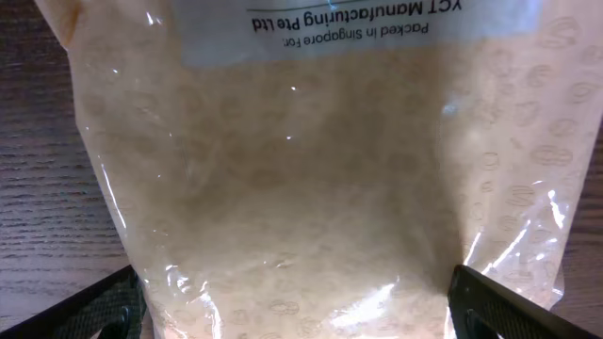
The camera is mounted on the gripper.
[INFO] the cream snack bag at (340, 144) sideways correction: 1.1 cm right.
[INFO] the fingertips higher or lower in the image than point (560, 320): Higher.
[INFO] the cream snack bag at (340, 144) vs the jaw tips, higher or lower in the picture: Higher.
